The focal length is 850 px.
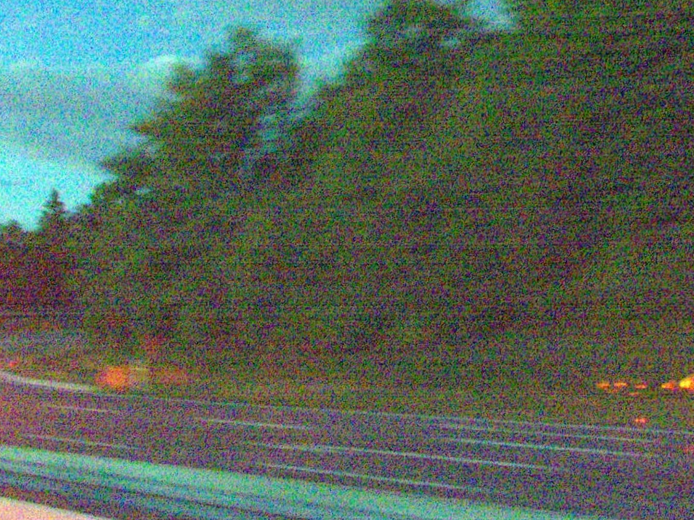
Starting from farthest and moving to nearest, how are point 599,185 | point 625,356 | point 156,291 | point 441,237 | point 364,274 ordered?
point 156,291 > point 441,237 > point 364,274 > point 599,185 > point 625,356

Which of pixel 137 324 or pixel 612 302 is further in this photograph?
pixel 137 324

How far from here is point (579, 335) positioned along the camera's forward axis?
862 inches

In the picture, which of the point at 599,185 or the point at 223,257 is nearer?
the point at 599,185

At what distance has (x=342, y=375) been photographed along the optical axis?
2562cm

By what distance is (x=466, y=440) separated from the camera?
12.8m

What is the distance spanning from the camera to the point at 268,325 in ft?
94.0

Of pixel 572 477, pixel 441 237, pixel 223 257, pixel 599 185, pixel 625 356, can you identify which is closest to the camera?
pixel 572 477

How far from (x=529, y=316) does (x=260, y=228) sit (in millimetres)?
9407

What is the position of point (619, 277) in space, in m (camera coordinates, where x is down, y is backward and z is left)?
(0.44, -21.47, -6.73)

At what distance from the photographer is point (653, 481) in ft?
28.5

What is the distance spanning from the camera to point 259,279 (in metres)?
27.6

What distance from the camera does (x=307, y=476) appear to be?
929 cm

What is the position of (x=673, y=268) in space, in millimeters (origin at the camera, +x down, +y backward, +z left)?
(214, -20034, -7506)

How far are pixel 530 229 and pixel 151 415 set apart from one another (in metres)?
10.3

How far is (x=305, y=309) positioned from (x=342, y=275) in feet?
5.27

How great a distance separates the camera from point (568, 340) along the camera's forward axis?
21.8 metres

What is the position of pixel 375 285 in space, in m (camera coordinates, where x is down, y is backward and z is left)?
(0.73, -25.02, -0.80)

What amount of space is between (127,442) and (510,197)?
13.9 m

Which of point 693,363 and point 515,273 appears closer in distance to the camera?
point 693,363

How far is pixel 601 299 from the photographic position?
21442mm

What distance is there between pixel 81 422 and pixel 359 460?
802cm

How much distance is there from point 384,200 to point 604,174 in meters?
7.03
